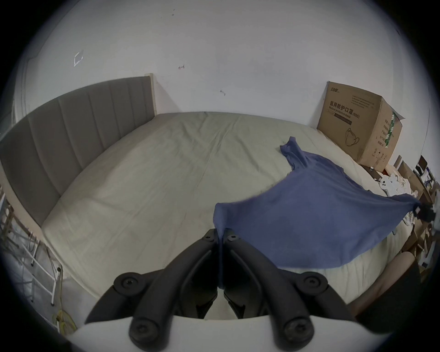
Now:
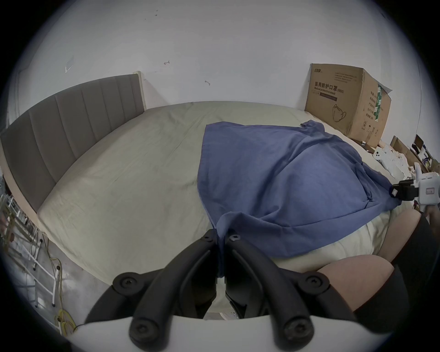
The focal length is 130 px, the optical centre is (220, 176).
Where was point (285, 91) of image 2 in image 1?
[300, 108]
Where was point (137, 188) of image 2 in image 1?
[164, 233]
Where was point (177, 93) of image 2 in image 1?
[191, 100]
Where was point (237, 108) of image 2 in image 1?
[253, 126]
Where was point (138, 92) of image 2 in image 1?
[149, 95]
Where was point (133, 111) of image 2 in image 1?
[143, 116]
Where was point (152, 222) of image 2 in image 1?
hidden
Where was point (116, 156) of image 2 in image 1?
[130, 179]
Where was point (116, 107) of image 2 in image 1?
[125, 112]
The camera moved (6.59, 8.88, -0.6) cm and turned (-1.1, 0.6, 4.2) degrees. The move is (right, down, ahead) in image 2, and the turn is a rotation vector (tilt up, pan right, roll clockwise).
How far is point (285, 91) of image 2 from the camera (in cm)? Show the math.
In image 1: (300, 108)
Lens distortion: too large to triangulate
Depth by eye ≈ 90.0 cm
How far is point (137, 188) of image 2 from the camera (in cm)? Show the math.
In image 1: (164, 233)
Lens distortion: too large to triangulate
Depth by eye ≈ 22.8 cm
